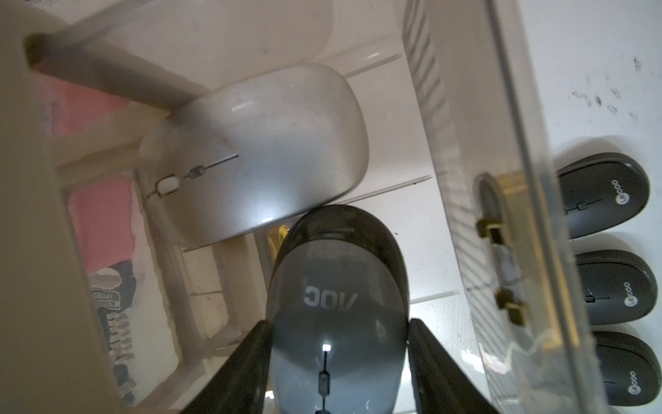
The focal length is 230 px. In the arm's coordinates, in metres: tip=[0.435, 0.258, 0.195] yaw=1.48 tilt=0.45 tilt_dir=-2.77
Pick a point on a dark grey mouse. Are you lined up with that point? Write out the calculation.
Dark grey mouse: pixel (338, 308)
Spot straight below the gripper: (335, 336)
Gap right in the image ≈ 0.003 m
Gap up in the image ≈ 0.015 m
Image right, in the arm's axes = (cos(yaw), sin(yaw)) = (cos(1.48), sin(1.48)) = (0.091, 0.996)
Image up, in the arm's axes = (-sin(yaw), cos(yaw)) = (-0.996, 0.091)
Move = gap right * image right + gap up * image up = 0.003 * (0.091, 0.996) + 0.015 * (-0.996, 0.091) = (-0.015, 0.004) m
Goal = tip + move = (0.435, 0.258) + (-0.015, 0.004) = (0.420, 0.262) m
Distance to move = sqrt((-0.015)^2 + 0.004^2) = 0.016 m
Lined up (within 0.02 m)? 0.016 < 0.02, so yes
